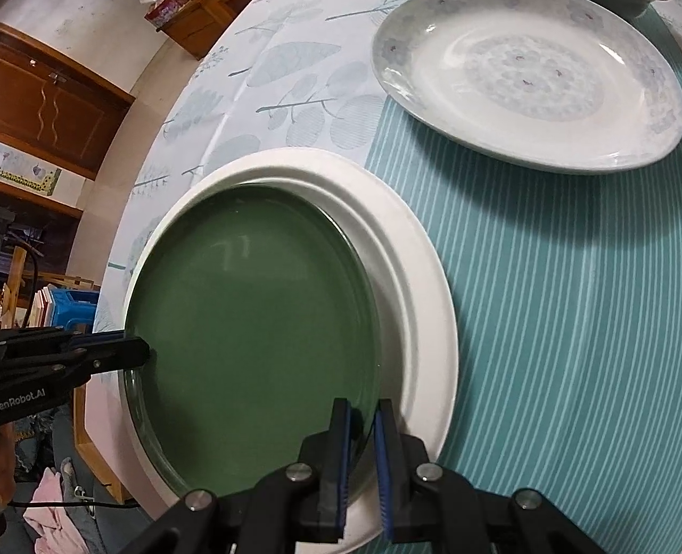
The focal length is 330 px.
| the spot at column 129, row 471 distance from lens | 19.8cm |
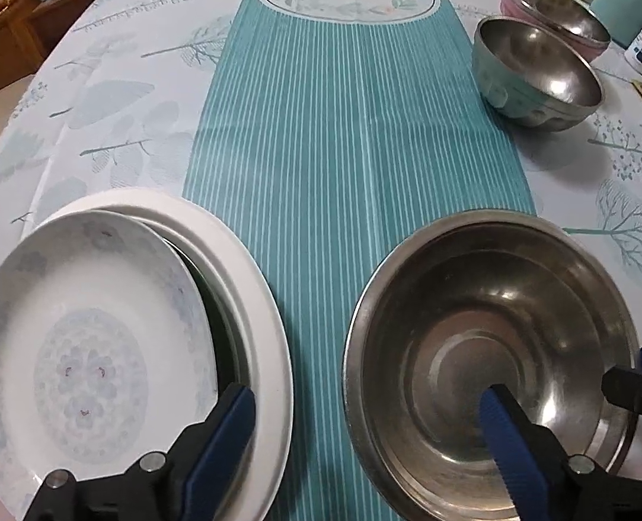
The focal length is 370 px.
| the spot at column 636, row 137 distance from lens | 25.9cm |
